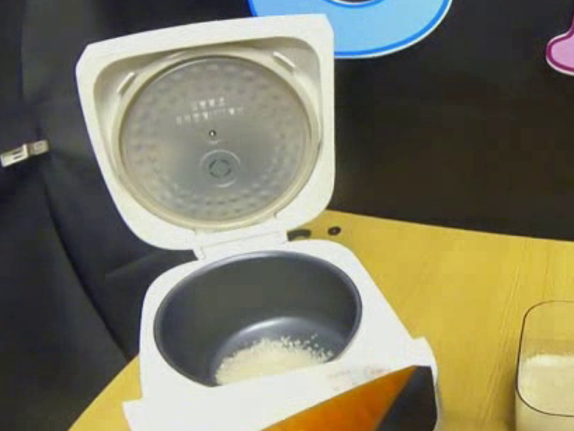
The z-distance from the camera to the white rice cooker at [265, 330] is 52.0 cm.
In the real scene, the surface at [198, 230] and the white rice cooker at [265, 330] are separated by 14.5 cm, point to point.
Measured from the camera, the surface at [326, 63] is 39.6 cm away.
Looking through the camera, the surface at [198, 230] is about 49.6 cm away.
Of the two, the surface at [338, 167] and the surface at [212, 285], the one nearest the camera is the surface at [212, 285].
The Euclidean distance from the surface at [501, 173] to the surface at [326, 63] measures 32.9 cm.
